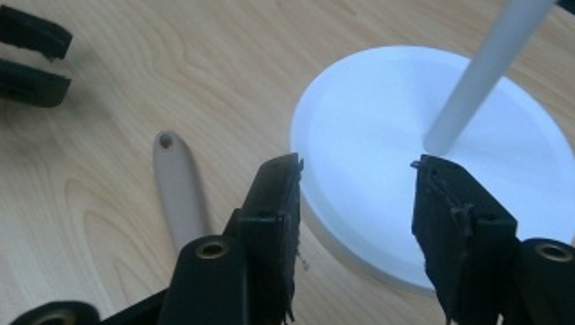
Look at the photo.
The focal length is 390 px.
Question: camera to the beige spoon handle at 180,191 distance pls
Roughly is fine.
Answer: 24 centimetres

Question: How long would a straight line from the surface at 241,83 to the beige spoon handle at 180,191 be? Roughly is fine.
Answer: 11 centimetres

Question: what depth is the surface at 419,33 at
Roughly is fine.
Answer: 36 centimetres

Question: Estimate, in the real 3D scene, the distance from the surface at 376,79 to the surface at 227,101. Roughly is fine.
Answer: 12 centimetres

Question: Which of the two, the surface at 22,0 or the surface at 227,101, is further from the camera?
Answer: the surface at 22,0

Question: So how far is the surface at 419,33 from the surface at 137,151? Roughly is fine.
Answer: 27 centimetres

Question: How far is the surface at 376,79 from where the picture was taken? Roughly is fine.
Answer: 31 centimetres

